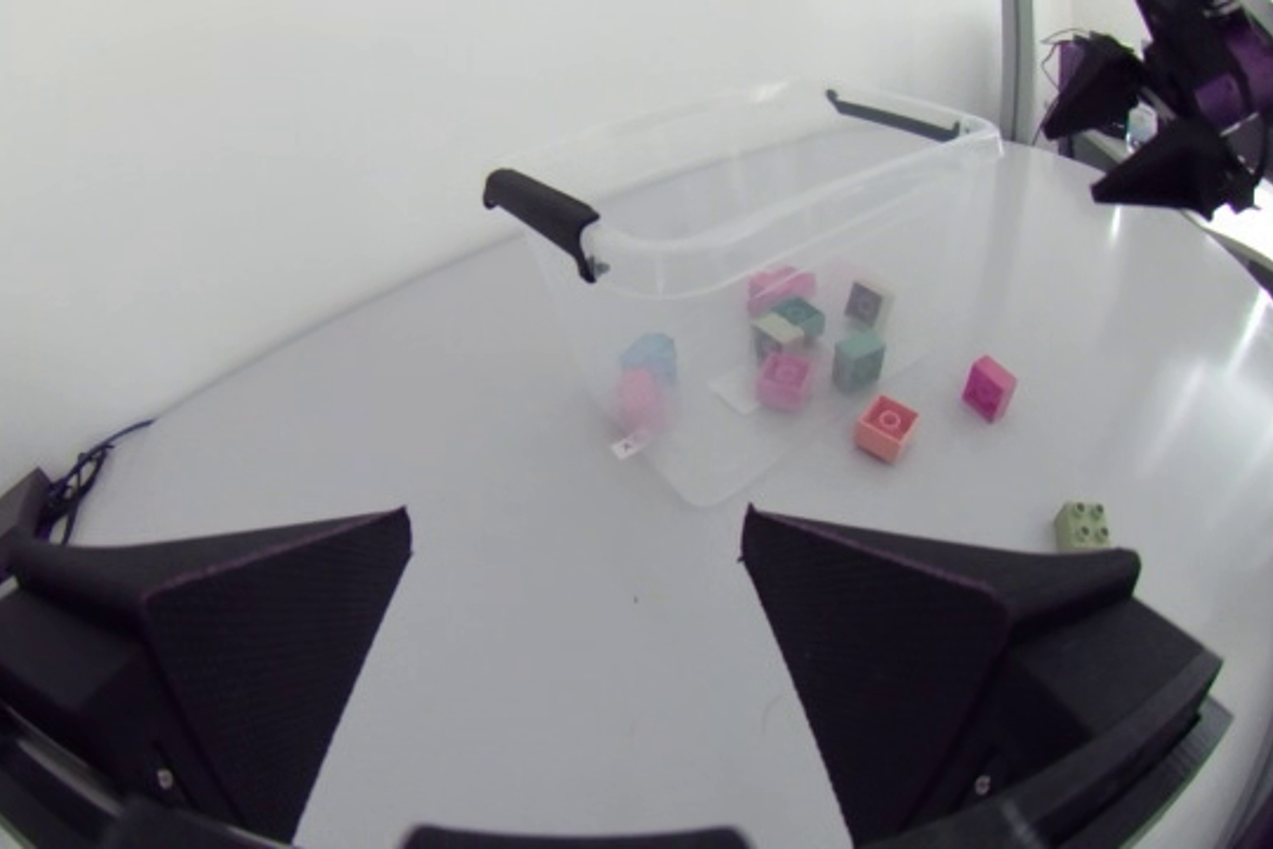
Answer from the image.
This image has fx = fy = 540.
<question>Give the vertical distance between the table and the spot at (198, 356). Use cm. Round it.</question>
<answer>Approximately 4 centimeters</answer>
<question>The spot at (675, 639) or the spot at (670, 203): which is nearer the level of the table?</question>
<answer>The spot at (675, 639)</answer>
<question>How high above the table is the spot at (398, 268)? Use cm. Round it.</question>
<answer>Approximately 2 centimeters</answer>
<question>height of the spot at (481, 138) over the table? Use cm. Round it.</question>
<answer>Approximately 13 centimeters</answer>
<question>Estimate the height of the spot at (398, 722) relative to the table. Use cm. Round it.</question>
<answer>Approximately 0 centimeters</answer>
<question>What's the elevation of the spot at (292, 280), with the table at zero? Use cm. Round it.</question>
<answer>Approximately 7 centimeters</answer>
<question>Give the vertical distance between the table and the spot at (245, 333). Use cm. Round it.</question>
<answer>Approximately 4 centimeters</answer>
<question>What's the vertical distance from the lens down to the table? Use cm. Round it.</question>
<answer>Approximately 26 centimeters</answer>
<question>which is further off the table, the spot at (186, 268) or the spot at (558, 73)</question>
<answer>The spot at (558, 73)</answer>
